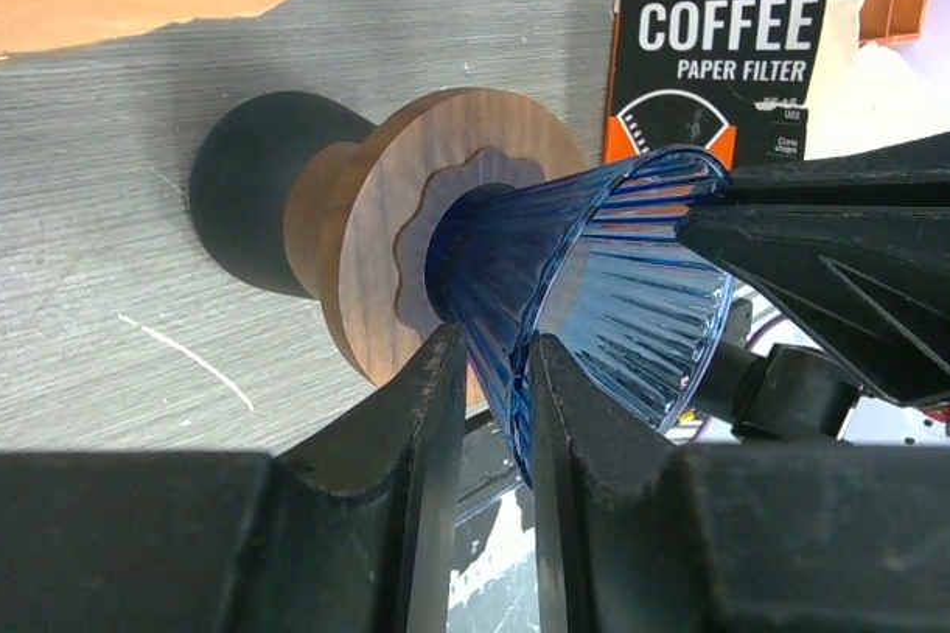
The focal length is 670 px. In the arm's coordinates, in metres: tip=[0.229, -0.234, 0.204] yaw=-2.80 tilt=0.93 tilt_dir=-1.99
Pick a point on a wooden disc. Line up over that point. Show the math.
Wooden disc: at (459, 120)
Going straight down, the gripper lands at: (378, 299)
Offset right in the picture: about 0.026 m
Offset up in the picture: about 0.047 m
Picture right, in the arm's axes = (cos(yaw), sin(yaw)) = (cos(-2.80), sin(-2.80)) = (-0.942, -0.335)
Picture up, in the arm's axes = (-sin(yaw), cos(yaw)) = (0.335, -0.942)
Move = offset right * picture right + offset up * picture up = 0.026 * (-0.942, -0.335) + 0.047 * (0.335, -0.942) = (-0.009, -0.053) m
Target = tip + move = (0.229, -0.234) + (-0.009, -0.053) = (0.220, -0.287) m
Length of the move = sqrt((-0.009)^2 + (-0.053)^2) = 0.054 m
Lined up already (within 0.02 m)? 0.054 >= 0.02, so no
